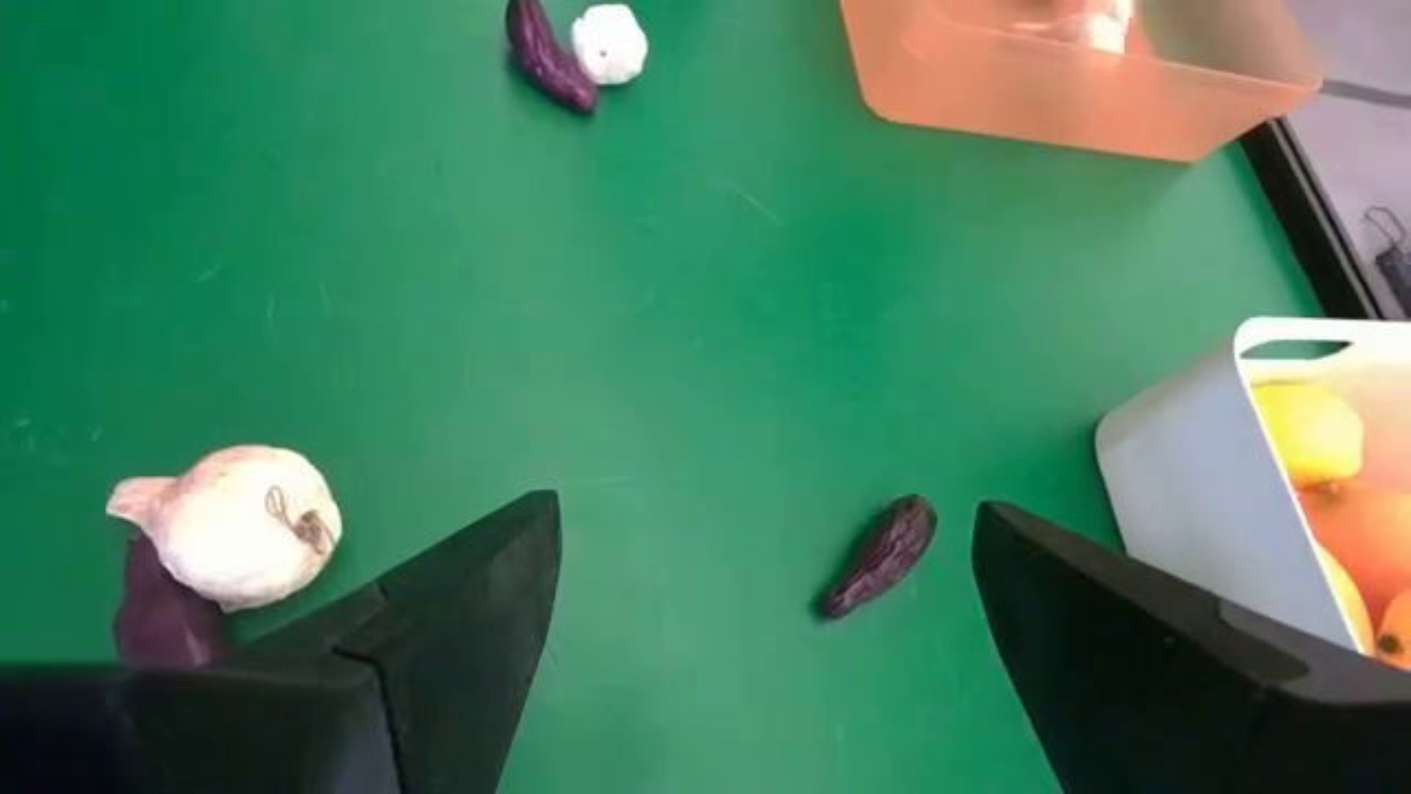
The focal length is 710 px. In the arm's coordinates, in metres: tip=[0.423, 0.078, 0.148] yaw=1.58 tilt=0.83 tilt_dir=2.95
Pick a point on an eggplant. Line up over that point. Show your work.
Eggplant: at (898, 532)
Where the gripper would land: (649, 639)
Gap right in the picture ≈ 0.090 m
Gap up in the picture ≈ 0.039 m
Picture right, in the arm's axes = (cos(yaw), sin(yaw)) = (cos(1.58), sin(1.58)) = (-0.009, 1.000)
Picture up, in the arm's axes = (-sin(yaw), cos(yaw)) = (-1.000, -0.009)
Move = gap right × picture right + gap up × picture up = 0.090 × (-0.009, 1.000) + 0.039 × (-1.000, -0.009) = (-0.040, 0.090) m
Target = tip + move = (0.423, 0.078) + (-0.040, 0.090) = (0.383, 0.168) m
Distance to move = √((-0.040)² + 0.090²) = 0.098 m
Already lined up (within 0.02 m)? 0.098 ≥ 0.02, so no
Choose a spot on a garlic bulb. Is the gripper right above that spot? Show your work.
Garlic bulb: at (237, 519)
Where the gripper would land: (649, 639)
Gap right in the picture ≈ -0.117 m
Gap up in the picture ≈ 0.020 m
Picture right, in the arm's axes = (cos(yaw), sin(yaw)) = (cos(1.58), sin(1.58)) = (-0.009, 1.000)
Picture up, in the arm's axes = (-sin(yaw), cos(yaw)) = (-1.000, -0.009)
Move = gap right × picture right + gap up × picture up = -0.117 × (-0.009, 1.000) + 0.020 × (-1.000, -0.009) = (-0.019, -0.117) m
Target = tip + move = (0.423, 0.078) + (-0.019, -0.117) = (0.404, -0.039) m
Distance to move = √((-0.019)² + (-0.117)²) = 0.119 m
Lined up (within 0.02 m)? 0.119 ≥ 0.02, so no
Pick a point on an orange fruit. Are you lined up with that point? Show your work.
Orange fruit: at (1359, 514)
Where the gripper would land: (649, 639)
Gap right in the picture ≈ 0.286 m
Gap up in the picture ≈ 0.051 m
Picture right, in the arm's axes = (cos(yaw), sin(yaw)) = (cos(1.58), sin(1.58)) = (-0.009, 1.000)
Picture up, in the arm's axes = (-sin(yaw), cos(yaw)) = (-1.000, -0.009)
Move = gap right × picture right + gap up × picture up = 0.286 × (-0.009, 1.000) + 0.051 × (-1.000, -0.009) = (-0.054, 0.286) m
Target = tip + move = (0.423, 0.078) + (-0.054, 0.286) = (0.369, 0.364) m
Distance to move = √((-0.054)² + 0.286²) = 0.291 m
Lined up (within 0.02 m)? 0.291 ≥ 0.02, so no
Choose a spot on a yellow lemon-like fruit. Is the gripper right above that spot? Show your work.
Yellow lemon-like fruit: at (1310, 417)
Where the gripper would land: (649, 639)
Gap right in the picture ≈ 0.281 m
Gap up in the picture ≈ 0.094 m
Picture right, in the arm's axes = (cos(yaw), sin(yaw)) = (cos(1.58), sin(1.58)) = (-0.009, 1.000)
Picture up, in the arm's axes = (-sin(yaw), cos(yaw)) = (-1.000, -0.009)
Move = gap right × picture right + gap up × picture up = 0.281 × (-0.009, 1.000) + 0.094 × (-1.000, -0.009) = (-0.097, 0.280) m
Target = tip + move = (0.423, 0.078) + (-0.097, 0.280) = (0.326, 0.358) m
Distance to move = √((-0.097)² + 0.280²) = 0.296 m
Lined up (within 0.02 m)? 0.296 ≥ 0.02, so no
